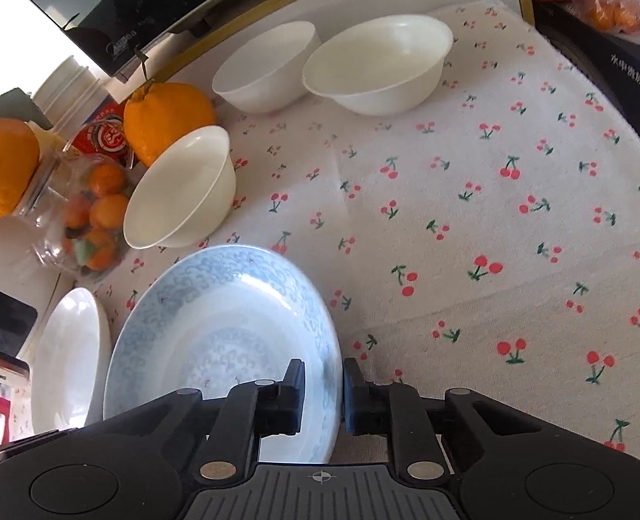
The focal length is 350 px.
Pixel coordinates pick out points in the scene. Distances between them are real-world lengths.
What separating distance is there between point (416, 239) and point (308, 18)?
0.942 ft

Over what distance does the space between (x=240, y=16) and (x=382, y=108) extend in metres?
0.222

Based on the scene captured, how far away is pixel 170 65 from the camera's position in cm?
34.2

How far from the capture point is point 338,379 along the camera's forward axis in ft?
0.404

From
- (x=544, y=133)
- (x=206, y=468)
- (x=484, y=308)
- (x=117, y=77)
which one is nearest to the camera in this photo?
(x=206, y=468)

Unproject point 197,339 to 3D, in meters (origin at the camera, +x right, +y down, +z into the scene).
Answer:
(-0.079, 0.050, 0.214)

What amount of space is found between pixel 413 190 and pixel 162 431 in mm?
181

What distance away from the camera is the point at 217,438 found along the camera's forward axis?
65 mm

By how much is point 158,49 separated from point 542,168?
47.7cm

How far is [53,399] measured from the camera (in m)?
0.273

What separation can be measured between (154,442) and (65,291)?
39.8 centimetres

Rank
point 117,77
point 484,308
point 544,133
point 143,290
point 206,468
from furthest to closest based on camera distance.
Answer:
point 117,77
point 143,290
point 544,133
point 484,308
point 206,468

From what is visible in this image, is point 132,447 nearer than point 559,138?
Yes

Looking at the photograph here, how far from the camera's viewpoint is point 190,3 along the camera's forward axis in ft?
0.821

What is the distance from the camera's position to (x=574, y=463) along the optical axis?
0.151ft

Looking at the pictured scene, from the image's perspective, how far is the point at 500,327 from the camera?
14.4cm

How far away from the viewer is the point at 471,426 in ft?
0.220

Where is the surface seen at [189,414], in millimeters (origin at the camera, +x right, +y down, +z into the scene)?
(-32, 38, 77)

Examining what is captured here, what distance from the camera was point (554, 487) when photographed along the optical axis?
0.137 ft

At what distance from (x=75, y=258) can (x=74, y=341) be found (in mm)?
87

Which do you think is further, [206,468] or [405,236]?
[405,236]

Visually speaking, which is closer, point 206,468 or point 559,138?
point 206,468

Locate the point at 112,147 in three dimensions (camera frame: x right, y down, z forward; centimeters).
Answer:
(-24.0, -13.4, 34.6)
